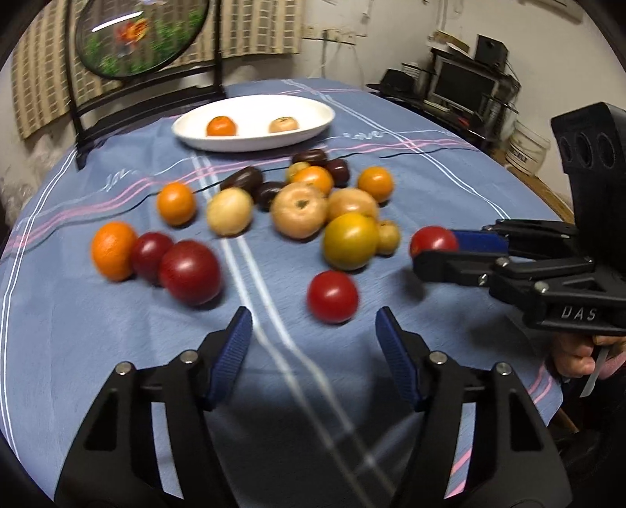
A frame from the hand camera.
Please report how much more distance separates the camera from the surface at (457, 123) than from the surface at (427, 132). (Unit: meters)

0.453

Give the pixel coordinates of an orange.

(112, 250)

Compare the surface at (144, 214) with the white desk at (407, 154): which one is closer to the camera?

not in frame

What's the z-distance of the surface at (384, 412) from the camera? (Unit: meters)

0.099

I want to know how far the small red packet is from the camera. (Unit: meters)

small red packet not found

